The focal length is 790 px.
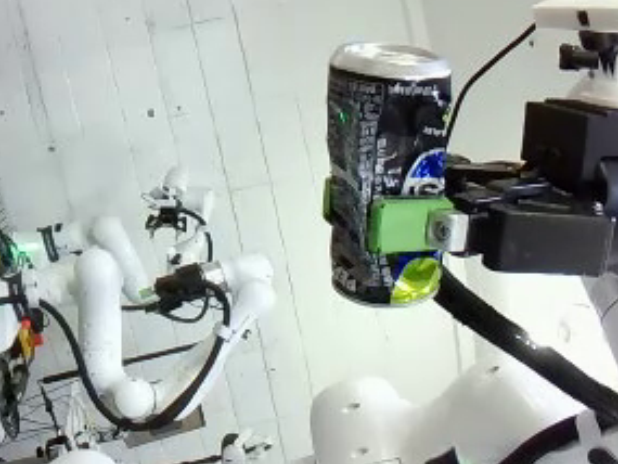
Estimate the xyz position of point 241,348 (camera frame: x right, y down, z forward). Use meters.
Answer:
(-0.316, 0.555, 3.729)

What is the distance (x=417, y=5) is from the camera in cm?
355.9

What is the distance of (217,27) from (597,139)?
3.288 m

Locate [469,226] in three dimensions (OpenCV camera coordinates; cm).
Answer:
(6.9, -0.3, 33.1)

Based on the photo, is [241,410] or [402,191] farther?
[241,410]

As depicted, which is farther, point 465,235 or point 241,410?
point 241,410

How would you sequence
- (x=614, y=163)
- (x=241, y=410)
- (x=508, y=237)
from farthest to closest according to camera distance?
(x=241, y=410) > (x=614, y=163) > (x=508, y=237)

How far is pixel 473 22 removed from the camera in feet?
10.204

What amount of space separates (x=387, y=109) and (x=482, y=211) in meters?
0.063

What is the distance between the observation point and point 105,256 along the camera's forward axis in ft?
6.305

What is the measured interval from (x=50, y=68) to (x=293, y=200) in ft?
4.182

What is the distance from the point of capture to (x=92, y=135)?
3.395 m

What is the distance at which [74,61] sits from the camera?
10.926 ft

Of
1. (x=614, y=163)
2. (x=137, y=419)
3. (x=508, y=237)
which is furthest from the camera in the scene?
(x=137, y=419)

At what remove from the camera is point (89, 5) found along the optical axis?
3312 millimetres

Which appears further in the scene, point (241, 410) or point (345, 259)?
point (241, 410)

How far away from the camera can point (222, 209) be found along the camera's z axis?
3.608 m

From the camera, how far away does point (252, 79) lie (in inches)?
140.27

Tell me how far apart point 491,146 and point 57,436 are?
2.084 metres

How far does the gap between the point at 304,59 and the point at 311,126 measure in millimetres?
316

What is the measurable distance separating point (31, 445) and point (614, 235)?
2.243 meters

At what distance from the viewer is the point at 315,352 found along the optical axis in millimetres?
3842

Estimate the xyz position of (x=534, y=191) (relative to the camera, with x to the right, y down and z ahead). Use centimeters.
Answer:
(10.7, -1.9, 36.0)
